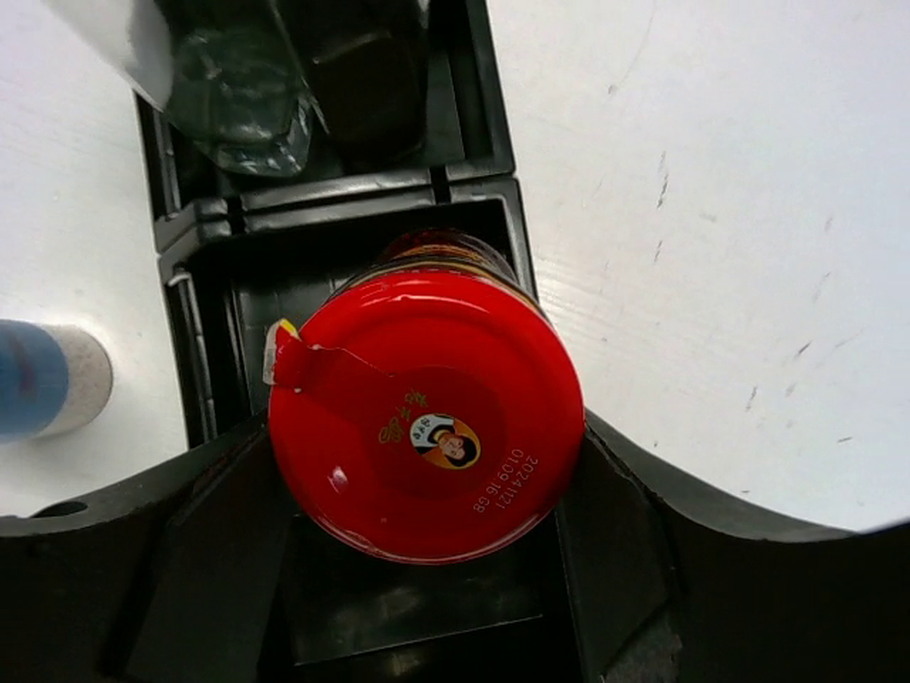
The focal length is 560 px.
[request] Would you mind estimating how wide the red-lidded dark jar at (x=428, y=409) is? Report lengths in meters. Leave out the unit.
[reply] 0.062
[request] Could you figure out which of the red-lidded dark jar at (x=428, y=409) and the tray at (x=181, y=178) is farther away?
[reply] tray
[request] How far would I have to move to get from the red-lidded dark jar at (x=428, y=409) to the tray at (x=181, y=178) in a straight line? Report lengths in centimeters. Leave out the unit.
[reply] 23.1
